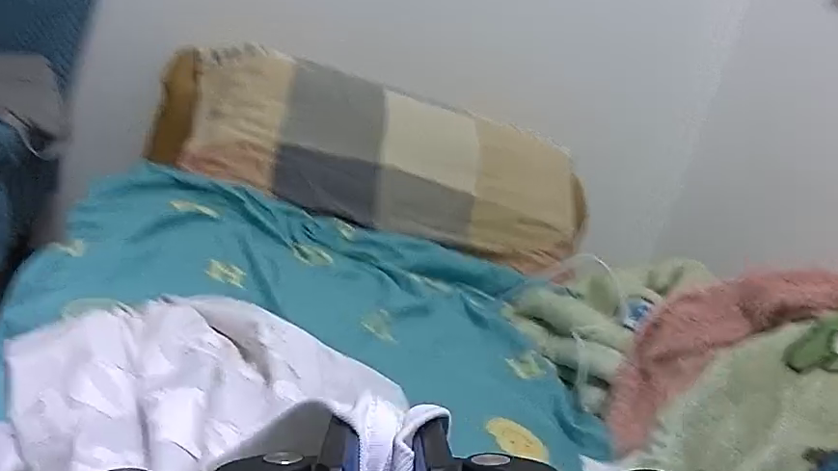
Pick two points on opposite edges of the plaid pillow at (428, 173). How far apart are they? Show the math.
True span ≈ 72.8 cm
Opposite edges: (197, 101), (579, 221)
Span in pixels = √((579 - 197)² + (221 - 101)²) = 400 px
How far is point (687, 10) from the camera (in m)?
1.46
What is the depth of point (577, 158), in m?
1.52
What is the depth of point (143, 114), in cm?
137.4
